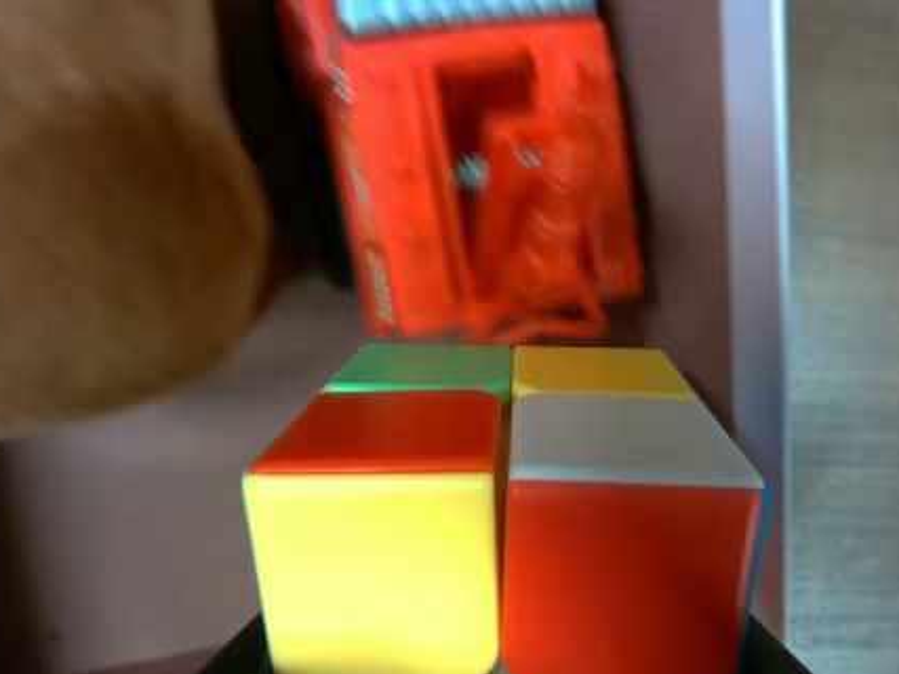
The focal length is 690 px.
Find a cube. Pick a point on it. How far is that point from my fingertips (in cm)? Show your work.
Where the fingertips would meet: at (503, 622), depth ~ 9.5 cm
Cube: at (371, 483), depth ~ 6.5 cm
Ahead = object depth - fingertip depth = 6.5 - 9.5 = -3.0 cm
Right of the fingertips ~ -1.2 cm
Down from the fingertips ~ -2.4 cm
Straight-line distance = sqrt(ahead**2 + right**2 + down**2) = sqrt((-3.0)**2 + (-1.2)**2 + (-2.4)**2) = 4.0 cm
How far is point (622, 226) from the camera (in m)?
0.12
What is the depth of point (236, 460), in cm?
17.2
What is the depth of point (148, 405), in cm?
16.5
